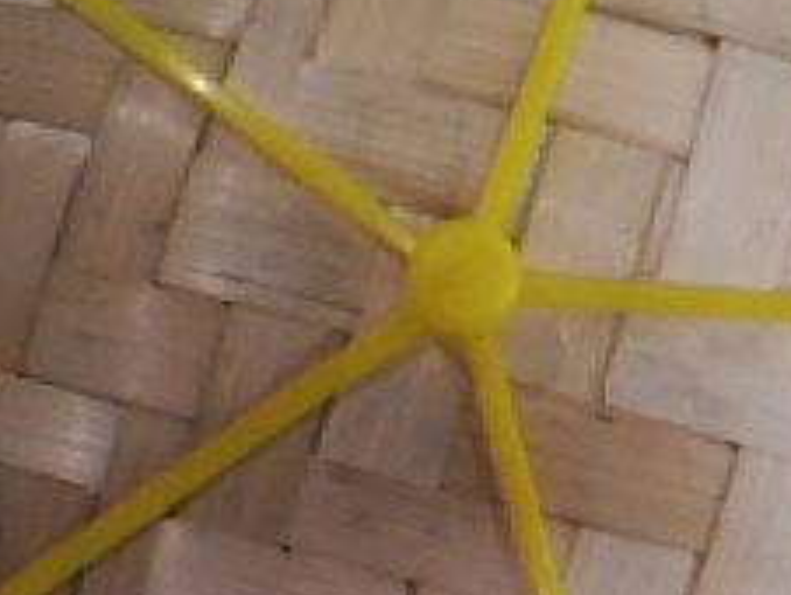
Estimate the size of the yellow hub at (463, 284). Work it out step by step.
Real span ≈ 1.5 cm
Edges: (463, 222), (463, 337)
Span in pixels = 337 - 222 = 115 px
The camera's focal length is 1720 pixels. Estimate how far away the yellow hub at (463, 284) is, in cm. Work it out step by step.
Distance from the camera = focal length * real span / span in pixels = 1720 * 1.5 / 115 = 22.4 cm
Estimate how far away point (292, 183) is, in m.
0.23
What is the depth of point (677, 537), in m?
0.22
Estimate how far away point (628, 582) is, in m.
0.22
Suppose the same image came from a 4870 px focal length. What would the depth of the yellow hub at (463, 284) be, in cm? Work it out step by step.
Distance from the camera = focal length * real span / span in pixels = 4870 * 1.5 / 115 = 63.5 cm
